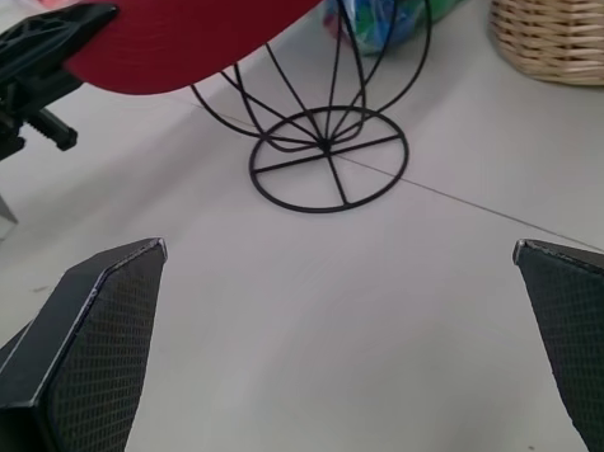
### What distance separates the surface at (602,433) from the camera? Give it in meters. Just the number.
0.081

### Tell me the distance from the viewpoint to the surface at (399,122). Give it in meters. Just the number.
0.422

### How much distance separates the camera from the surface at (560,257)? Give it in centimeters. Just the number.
9.3

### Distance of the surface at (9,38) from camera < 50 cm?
yes

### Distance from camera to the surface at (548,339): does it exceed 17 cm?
no

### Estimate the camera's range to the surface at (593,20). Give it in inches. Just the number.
15.7

